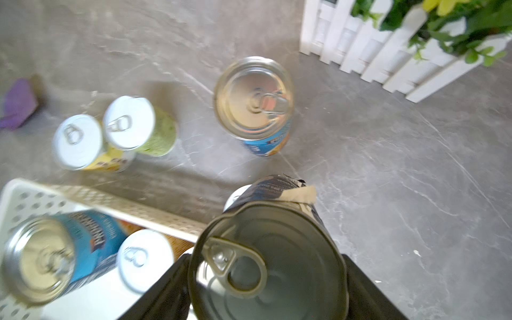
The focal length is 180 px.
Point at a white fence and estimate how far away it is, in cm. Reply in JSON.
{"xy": [368, 51], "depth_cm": 24.8}
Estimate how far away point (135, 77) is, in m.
0.33
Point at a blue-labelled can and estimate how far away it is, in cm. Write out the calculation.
Location: (253, 99)
Edge pixels: (231, 133), (286, 71)
Span in pixels = √((286 − 231)² + (133 − 71)²) = 83 px
Real span ≈ 8.4 cm
Distance from the camera = focal length × real span ÷ span in pixels = 180 × 8.4 ÷ 83 = 18.2 cm
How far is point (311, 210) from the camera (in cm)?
8.8
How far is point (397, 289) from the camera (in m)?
0.26
